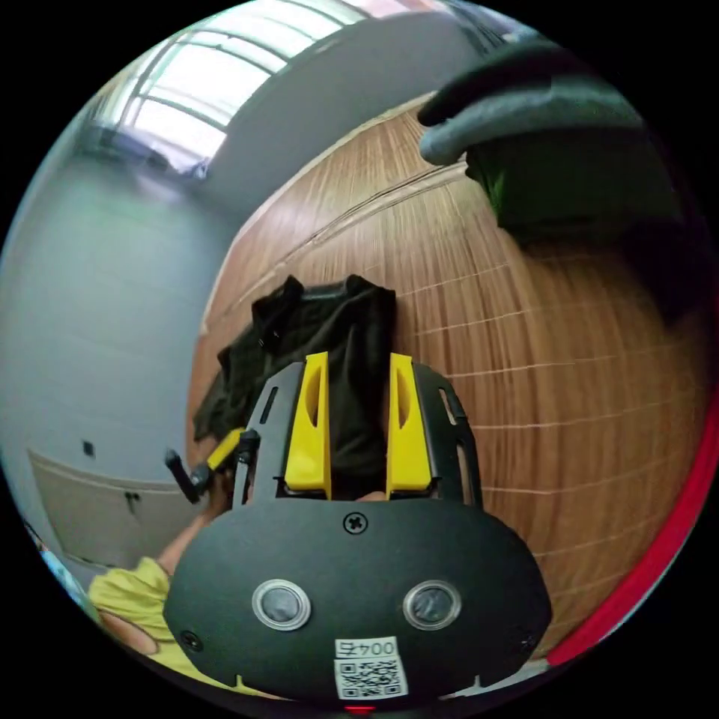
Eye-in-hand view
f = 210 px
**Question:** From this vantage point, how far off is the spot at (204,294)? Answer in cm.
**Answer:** roughly 134.0cm

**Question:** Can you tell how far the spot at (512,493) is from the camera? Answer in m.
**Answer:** roughly 0.149m

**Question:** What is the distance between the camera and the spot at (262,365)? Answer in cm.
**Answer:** roughly 43.8cm

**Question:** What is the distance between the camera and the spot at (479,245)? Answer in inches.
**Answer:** roughly 8.6in

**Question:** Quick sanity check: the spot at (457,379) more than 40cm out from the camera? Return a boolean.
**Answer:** false

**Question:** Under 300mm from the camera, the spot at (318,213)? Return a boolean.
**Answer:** false

